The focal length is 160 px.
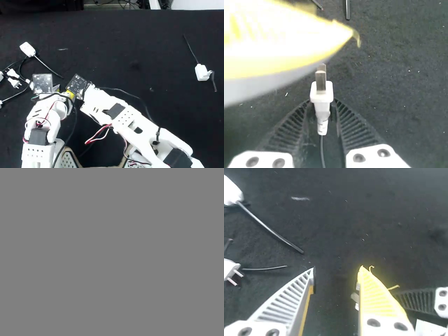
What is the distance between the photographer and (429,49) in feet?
0.679

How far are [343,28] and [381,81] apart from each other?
7.9 centimetres

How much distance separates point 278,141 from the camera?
8.4 centimetres

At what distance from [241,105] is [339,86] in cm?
10.3

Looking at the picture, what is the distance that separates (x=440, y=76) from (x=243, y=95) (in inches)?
9.17

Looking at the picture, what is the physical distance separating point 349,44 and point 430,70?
0.109m

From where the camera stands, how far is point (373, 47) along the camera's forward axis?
19.4cm

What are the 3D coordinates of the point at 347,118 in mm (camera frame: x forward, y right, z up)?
(104, 9, -24)

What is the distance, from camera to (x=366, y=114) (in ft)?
0.585

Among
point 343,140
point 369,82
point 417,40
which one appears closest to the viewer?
point 343,140

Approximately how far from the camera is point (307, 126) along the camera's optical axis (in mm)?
101

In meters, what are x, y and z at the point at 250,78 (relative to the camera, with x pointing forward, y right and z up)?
(0.166, -0.087, 0.004)

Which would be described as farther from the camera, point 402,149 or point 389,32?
point 389,32

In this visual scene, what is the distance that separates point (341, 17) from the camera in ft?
0.639

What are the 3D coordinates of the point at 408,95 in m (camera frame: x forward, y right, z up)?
(0.191, 0.090, -0.016)

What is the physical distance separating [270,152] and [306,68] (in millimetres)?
113

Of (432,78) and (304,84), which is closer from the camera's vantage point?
(304,84)

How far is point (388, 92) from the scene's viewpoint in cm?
18.8

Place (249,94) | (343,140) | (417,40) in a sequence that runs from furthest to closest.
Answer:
(417,40), (249,94), (343,140)

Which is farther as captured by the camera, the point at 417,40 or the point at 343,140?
the point at 417,40

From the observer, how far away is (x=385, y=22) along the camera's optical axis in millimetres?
203

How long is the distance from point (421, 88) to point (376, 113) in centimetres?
6.7

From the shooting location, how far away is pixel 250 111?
0.525 ft
